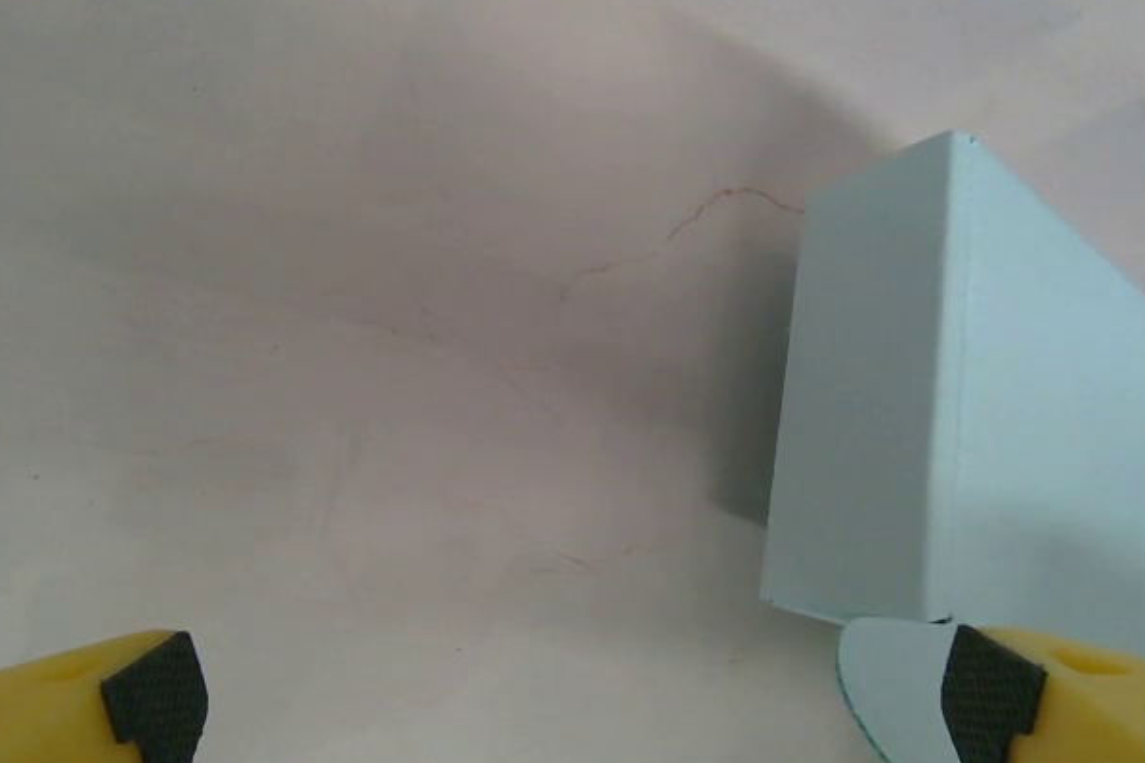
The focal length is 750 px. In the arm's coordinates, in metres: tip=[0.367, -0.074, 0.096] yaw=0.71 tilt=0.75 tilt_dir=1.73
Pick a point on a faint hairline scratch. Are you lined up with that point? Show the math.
Faint hairline scratch: at (658, 247)
Going straight down, the gripper lands at: (416, 604)
Offset right in the picture ≈ 0.063 m
Offset up in the picture ≈ 0.090 m
Picture right, in the arm's axes = (cos(yaw), sin(yaw)) = (cos(0.71), sin(0.71)) = (0.758, 0.652)
Picture up, in the arm's axes = (-sin(yaw), cos(yaw)) = (-0.652, 0.758)
Move = offset right × picture right + offset up × picture up = 0.063 × (0.758, 0.652) + 0.090 × (-0.652, 0.758) = (-0.011, 0.109) m
Target = tip + move = (0.367, -0.074) + (-0.011, 0.109) = (0.356, 0.035) m
Distance to move = √((-0.011)² + 0.109²) = 0.110 m
Lined up (within 0.02 m)? 0.110 ≥ 0.02, so no
